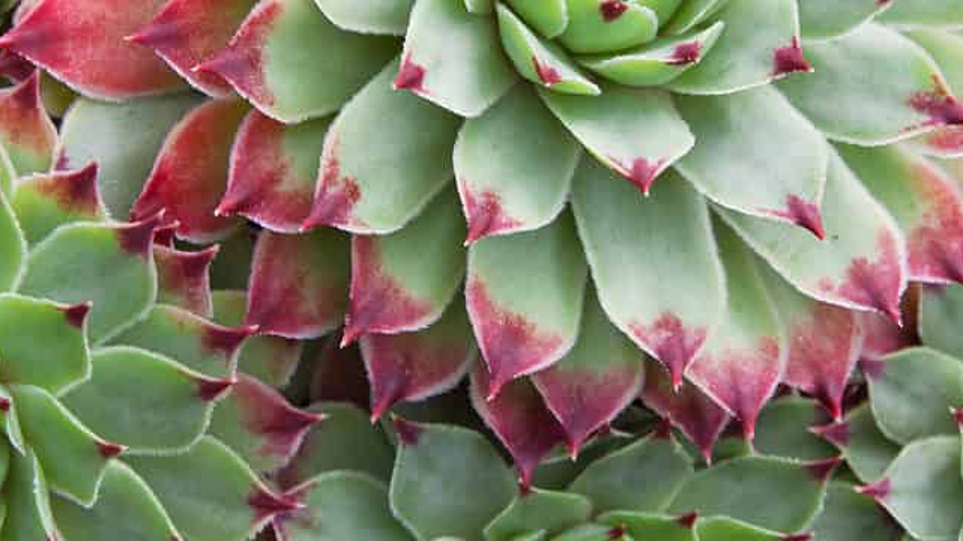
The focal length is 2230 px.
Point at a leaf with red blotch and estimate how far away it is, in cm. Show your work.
Pixel: (651, 260)
Edges: (586, 160), (697, 353)
Size in pixels = √((697 - 586)² + (353 - 160)²) = 223 px
True size ≈ 1.9 cm
Distance from the camera = focal length · true size / size in pixels = 2230 · 1.9 / 223 = 19.0 cm
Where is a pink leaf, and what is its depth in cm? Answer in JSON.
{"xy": [104, 20], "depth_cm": 19.8}
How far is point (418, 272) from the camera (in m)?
0.193
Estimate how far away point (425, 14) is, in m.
0.188
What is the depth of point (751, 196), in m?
0.190
